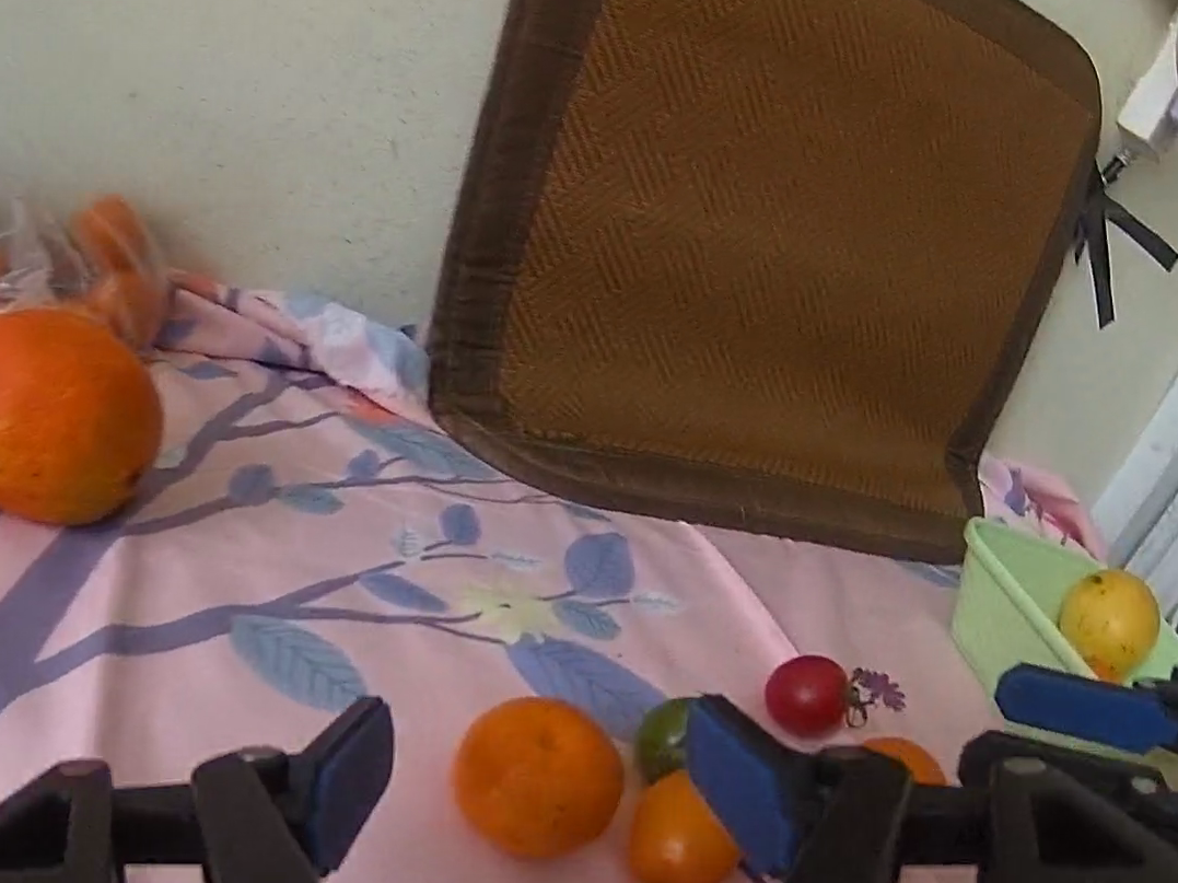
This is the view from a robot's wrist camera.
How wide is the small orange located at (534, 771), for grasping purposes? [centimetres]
approximately 4.1 cm
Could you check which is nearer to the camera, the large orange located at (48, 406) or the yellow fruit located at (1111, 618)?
the large orange
